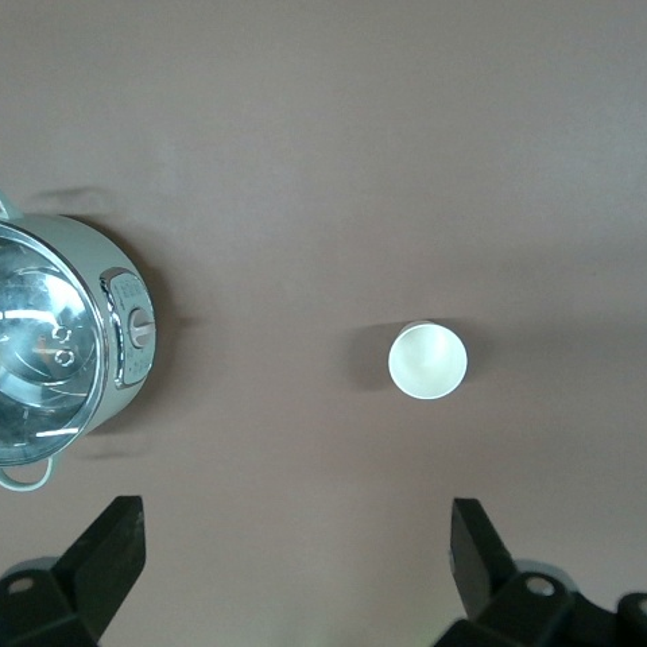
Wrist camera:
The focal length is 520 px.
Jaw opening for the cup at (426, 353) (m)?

0.076 m.

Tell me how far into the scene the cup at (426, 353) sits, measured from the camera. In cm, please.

54.2 cm.

